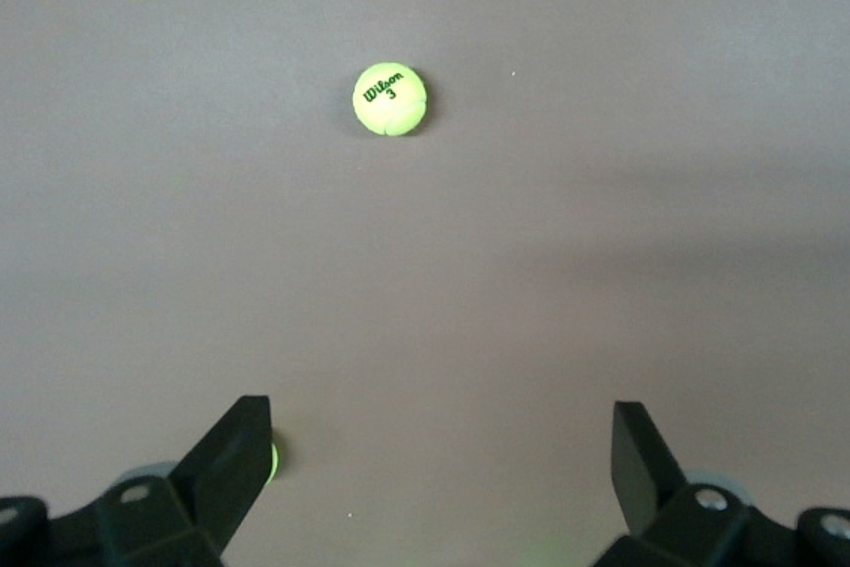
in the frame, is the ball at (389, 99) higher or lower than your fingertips Higher
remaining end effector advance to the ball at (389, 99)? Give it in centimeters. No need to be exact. Roughly 37cm
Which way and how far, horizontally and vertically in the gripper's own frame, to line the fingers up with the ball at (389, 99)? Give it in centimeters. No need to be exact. 7cm to the left and 13cm up
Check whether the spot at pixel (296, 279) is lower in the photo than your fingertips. No
